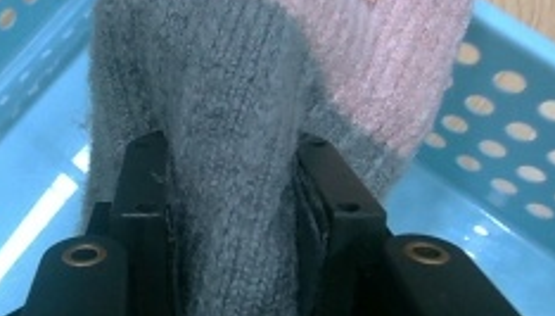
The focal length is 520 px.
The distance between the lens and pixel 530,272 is 0.219 meters.
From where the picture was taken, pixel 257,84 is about 0.096 meters away.
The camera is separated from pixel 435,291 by 0.070 meters.
